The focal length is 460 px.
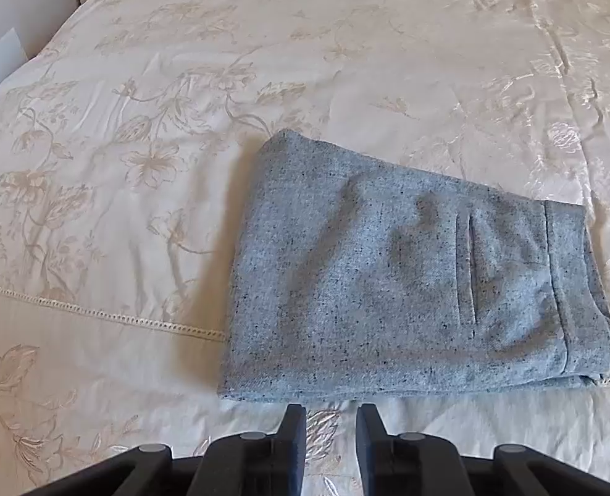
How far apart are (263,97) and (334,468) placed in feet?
1.423

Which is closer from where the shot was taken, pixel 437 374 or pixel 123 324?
pixel 437 374

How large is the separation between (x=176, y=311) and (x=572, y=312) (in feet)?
1.086

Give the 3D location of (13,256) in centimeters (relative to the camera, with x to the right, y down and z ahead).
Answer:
(-31.9, -0.2, 43.3)

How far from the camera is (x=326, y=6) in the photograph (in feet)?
2.364

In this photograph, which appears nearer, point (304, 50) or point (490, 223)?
point (490, 223)

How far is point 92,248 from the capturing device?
431 mm

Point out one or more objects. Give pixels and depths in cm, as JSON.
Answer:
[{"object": "grey flecked pants", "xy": [406, 281], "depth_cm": 35.8}, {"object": "cream bedspread", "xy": [264, 59], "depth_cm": 60.9}]

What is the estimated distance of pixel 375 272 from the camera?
36.8cm

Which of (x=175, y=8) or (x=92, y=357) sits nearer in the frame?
(x=92, y=357)

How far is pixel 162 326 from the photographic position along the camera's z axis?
0.381m

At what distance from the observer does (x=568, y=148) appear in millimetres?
497

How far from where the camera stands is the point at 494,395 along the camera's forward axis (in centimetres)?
33.2

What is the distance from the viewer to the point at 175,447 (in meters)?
0.321

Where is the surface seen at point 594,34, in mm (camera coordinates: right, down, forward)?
(560, -449, 718)

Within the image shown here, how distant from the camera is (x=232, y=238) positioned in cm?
42.8

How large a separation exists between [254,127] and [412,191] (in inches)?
8.06

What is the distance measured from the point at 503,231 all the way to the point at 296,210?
187mm
